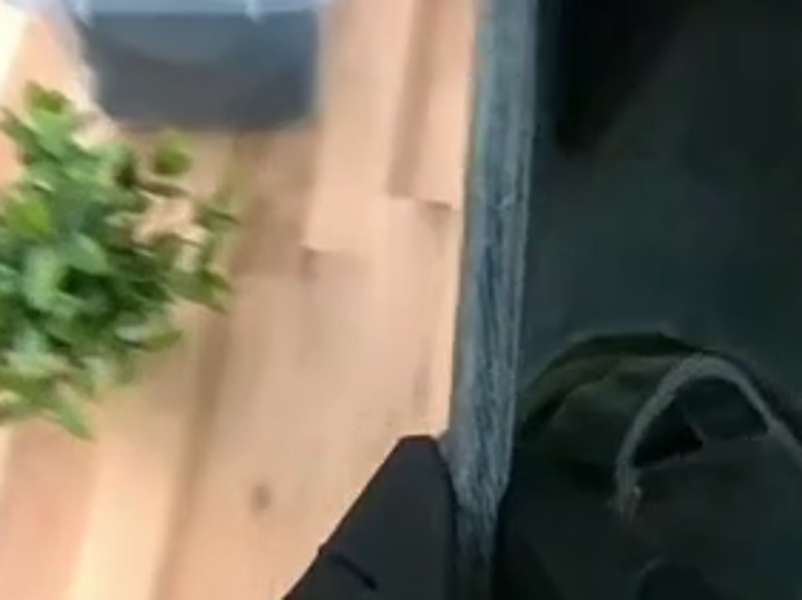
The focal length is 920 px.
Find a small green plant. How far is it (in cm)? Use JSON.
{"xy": [83, 245], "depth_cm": 41.4}
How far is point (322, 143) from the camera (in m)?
0.60
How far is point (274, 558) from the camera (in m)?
0.50
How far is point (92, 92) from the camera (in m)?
0.55
